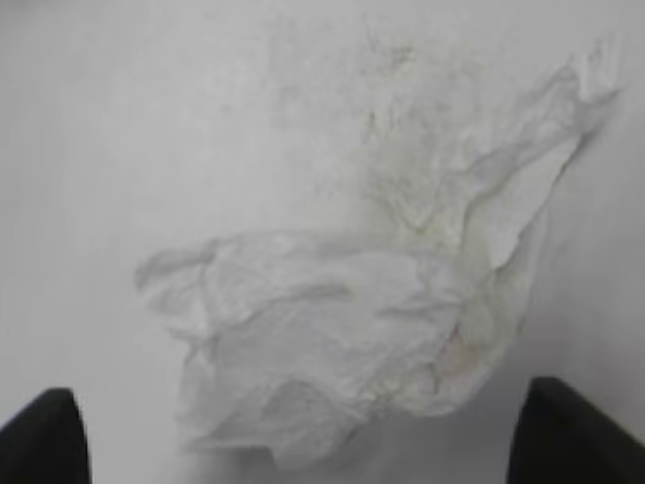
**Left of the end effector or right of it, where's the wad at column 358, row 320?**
Right, I think.

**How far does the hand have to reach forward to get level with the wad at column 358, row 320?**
6.1 cm or so.

